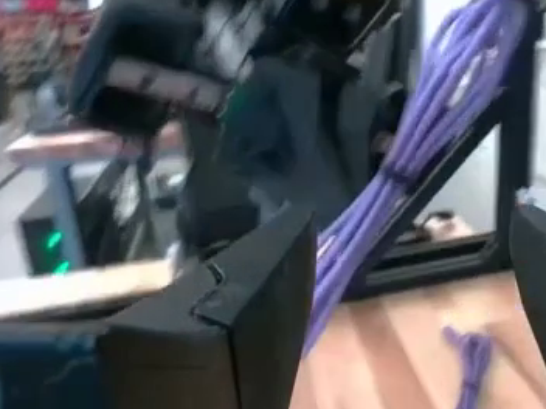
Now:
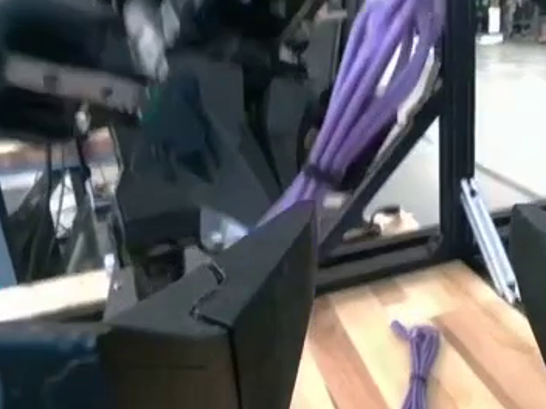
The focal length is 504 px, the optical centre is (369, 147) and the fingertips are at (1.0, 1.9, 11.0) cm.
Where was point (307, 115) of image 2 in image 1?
[377, 118]
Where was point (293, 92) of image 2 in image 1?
[365, 96]
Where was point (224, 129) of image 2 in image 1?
[300, 130]
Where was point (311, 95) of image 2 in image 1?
[378, 99]
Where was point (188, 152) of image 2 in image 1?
[266, 150]
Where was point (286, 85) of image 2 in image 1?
[357, 90]
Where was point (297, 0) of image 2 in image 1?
[371, 8]
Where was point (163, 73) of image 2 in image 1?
[243, 75]
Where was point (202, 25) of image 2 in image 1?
[281, 31]
